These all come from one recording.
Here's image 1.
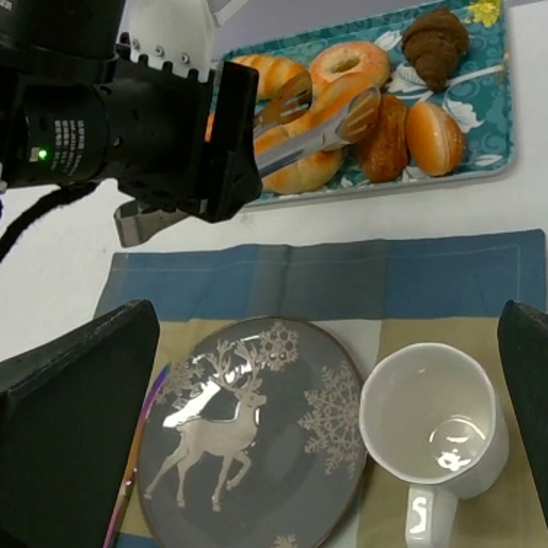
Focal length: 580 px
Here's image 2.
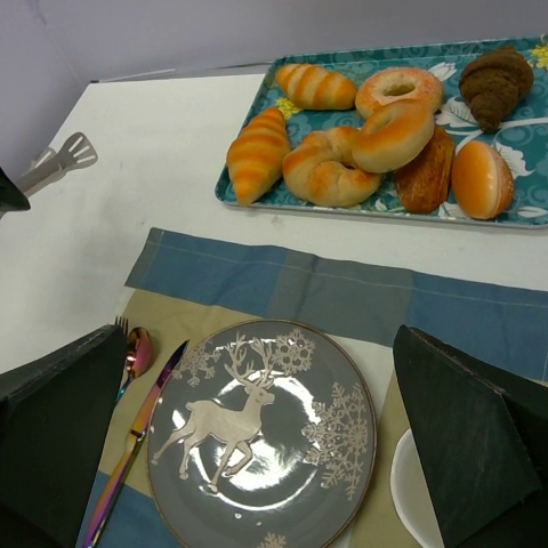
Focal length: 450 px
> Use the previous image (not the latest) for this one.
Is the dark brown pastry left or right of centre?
Right
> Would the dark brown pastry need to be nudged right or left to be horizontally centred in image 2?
Left
